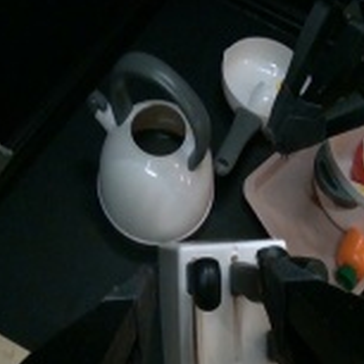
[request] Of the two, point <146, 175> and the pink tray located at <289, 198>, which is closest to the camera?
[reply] point <146, 175>
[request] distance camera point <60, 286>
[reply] approximately 364 millimeters
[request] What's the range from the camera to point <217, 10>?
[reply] approximately 630 millimeters
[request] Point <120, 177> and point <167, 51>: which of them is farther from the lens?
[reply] point <167, 51>
